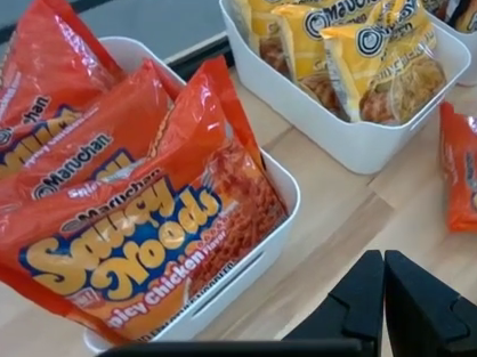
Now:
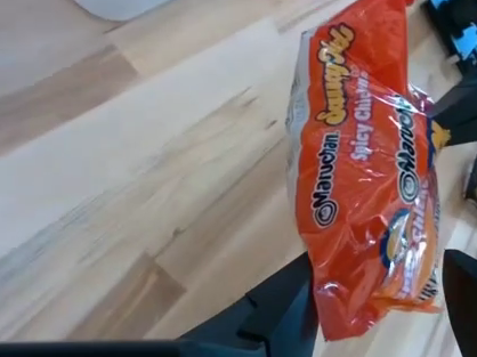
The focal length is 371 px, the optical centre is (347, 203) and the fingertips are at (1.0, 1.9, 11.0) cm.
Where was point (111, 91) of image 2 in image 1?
[377, 228]
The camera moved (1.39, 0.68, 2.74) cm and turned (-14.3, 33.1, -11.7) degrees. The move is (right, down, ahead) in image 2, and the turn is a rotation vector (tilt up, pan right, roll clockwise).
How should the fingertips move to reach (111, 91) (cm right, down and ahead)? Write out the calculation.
In image 1: (377, 228)
Lens distortion: small, but the shift is too small to rely on once the turn is undone
Estimated depth: about 25.2 cm
Right of the camera: about -16.3 cm
Down from the camera: about -7.7 cm
From the fingertips = (right, down, depth) - fingertips = (-16.3, -7.7, 25.2) - (1.0, 1.9, 11.0) = (-17.3, -9.6, 14.2) cm
Between the fingers? no
